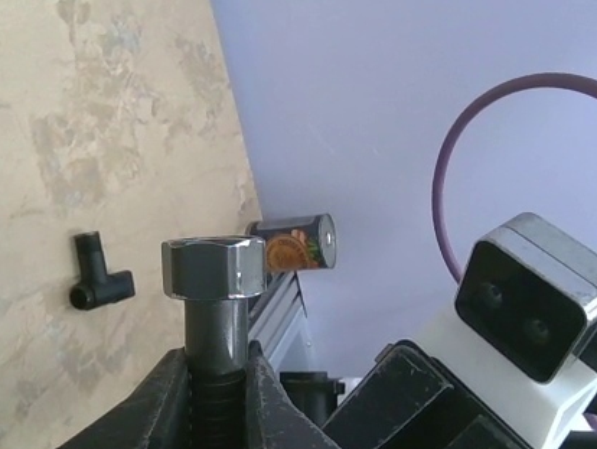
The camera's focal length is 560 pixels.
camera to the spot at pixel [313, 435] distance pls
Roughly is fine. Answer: 9 cm
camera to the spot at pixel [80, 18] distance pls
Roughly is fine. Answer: 49 cm
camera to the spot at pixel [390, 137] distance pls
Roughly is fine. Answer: 79 cm
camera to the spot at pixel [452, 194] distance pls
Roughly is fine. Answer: 80 cm
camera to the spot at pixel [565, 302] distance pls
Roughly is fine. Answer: 17 cm
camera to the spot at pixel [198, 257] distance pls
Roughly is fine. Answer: 13 cm
